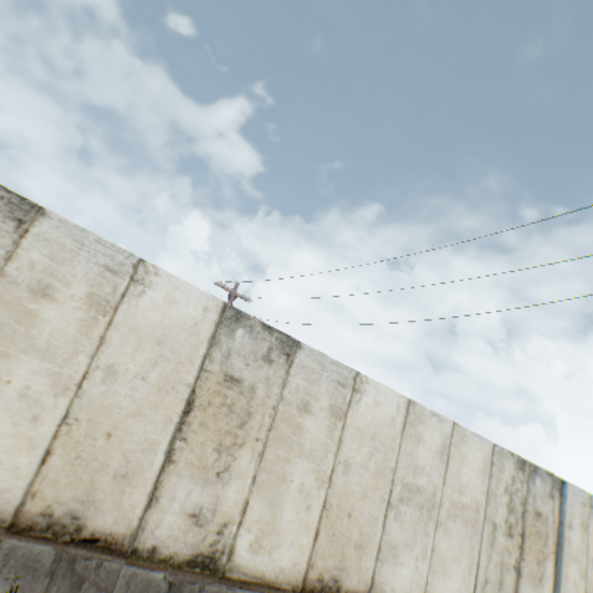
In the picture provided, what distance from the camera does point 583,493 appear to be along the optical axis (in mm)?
10883

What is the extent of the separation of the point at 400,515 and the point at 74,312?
5696 mm

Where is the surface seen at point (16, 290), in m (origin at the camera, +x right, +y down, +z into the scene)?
(-2.87, -0.08, 4.74)

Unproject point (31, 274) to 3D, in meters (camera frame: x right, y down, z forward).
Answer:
(-2.77, -0.25, 4.83)

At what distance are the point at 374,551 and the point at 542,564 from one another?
4533mm

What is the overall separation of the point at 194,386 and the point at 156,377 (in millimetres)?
498

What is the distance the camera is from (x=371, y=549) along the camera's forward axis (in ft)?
23.7

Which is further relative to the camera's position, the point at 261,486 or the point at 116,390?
the point at 261,486

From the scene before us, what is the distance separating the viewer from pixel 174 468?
18.4ft

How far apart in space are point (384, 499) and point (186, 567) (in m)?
3.17

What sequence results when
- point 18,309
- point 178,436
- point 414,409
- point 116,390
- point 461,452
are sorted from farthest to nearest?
point 461,452
point 414,409
point 178,436
point 116,390
point 18,309

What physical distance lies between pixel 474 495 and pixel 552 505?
8.50 ft

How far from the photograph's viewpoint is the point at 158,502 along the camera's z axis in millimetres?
5461

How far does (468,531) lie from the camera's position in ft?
28.0

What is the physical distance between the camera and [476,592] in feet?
27.8

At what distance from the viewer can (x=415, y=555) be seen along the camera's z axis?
7737mm

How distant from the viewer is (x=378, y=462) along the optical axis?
24.5 ft

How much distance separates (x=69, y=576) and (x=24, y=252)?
3.25 m

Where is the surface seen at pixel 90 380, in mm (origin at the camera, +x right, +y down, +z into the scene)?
(-2226, 876, 5112)

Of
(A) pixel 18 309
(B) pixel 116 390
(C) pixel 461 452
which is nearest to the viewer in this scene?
(A) pixel 18 309

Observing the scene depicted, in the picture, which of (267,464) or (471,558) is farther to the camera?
(471,558)

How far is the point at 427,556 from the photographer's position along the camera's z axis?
7883mm

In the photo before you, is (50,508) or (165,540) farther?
(165,540)
